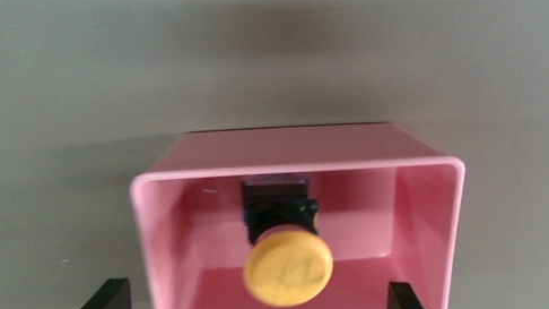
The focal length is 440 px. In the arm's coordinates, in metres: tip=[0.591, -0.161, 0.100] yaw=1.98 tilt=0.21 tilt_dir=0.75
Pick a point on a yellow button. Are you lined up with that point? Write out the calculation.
Yellow button: pixel (287, 267)
Spot straight below the gripper: (262, 254)
Offset right in the image ≈ 0.011 m
Offset up in the image ≈ -0.006 m
Image right, in the arm's axes = (cos(yaw), sin(yaw)) = (cos(1.98), sin(1.98)) = (-0.398, 0.917)
Image up, in the arm's axes = (-sin(yaw), cos(yaw)) = (-0.917, -0.398)
Move = offset right × image right + offset up × image up = 0.011 × (-0.398, 0.917) + (-0.006) × (-0.917, -0.398) = (0.001, 0.012) m
Target = tip + move = (0.591, -0.161) + (0.001, 0.012) = (0.592, -0.149) m
Length of the move = √(0.001² + 0.012²) = 0.012 m
Lined up (within 0.02 m)? 0.012 < 0.02, so yes
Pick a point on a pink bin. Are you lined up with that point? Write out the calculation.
Pink bin: pixel (301, 148)
Spot straight below the gripper: (262, 254)
Offset right in the image ≈ 0.021 m
Offset up in the image ≈ 0.033 m
Image right, in the arm's axes = (cos(yaw), sin(yaw)) = (cos(1.98), sin(1.98)) = (-0.398, 0.917)
Image up, in the arm's axes = (-sin(yaw), cos(yaw)) = (-0.917, -0.398)
Move = offset right × image right + offset up × image up = 0.021 × (-0.398, 0.917) + 0.033 × (-0.917, -0.398) = (-0.039, 0.006) m
Target = tip + move = (0.591, -0.161) + (-0.039, 0.006) = (0.552, -0.155) m
Length of the move = √((-0.039)² + 0.006²) = 0.039 m
Lined up (within 0.02 m)? 0.039 ≥ 0.02, so no
